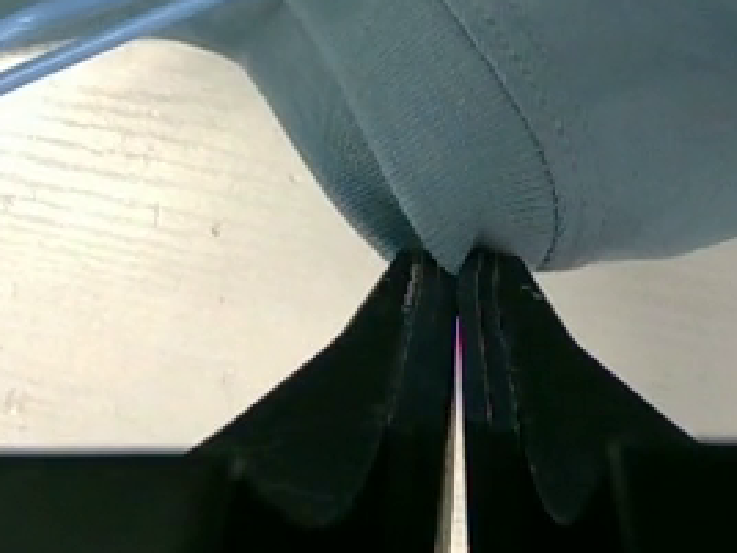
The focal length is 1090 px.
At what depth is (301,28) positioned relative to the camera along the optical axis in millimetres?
176

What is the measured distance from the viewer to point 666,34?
0.166 m

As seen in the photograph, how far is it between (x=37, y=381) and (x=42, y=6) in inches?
3.69

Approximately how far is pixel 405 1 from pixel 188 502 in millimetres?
138

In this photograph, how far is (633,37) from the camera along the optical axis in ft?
0.541

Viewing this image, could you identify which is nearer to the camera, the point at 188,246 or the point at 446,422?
the point at 446,422

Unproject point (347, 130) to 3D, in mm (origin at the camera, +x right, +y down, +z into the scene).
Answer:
(-3, -23, 170)

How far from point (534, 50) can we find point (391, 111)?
2.4 cm

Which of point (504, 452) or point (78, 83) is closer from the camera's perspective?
point (504, 452)

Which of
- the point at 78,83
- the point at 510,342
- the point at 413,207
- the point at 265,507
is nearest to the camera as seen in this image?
the point at 265,507

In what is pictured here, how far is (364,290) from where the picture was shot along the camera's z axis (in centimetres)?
23.3

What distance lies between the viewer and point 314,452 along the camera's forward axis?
81mm

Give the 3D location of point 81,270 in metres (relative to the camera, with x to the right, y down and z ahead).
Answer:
(-0.060, -0.002, 0.236)

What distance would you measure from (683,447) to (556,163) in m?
0.136

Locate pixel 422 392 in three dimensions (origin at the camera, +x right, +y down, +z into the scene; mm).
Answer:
(5, 10, 94)

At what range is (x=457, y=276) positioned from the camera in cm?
12.8

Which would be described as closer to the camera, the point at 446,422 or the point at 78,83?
the point at 446,422

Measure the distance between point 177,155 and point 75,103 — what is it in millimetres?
23

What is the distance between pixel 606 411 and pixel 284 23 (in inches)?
4.38

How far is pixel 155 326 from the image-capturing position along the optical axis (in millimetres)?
241

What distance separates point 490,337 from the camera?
0.352 feet

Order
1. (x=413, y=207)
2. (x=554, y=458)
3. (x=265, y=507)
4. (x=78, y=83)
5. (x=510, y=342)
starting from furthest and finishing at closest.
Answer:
(x=78, y=83) > (x=413, y=207) > (x=510, y=342) > (x=554, y=458) > (x=265, y=507)

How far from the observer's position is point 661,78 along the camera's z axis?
0.552 ft
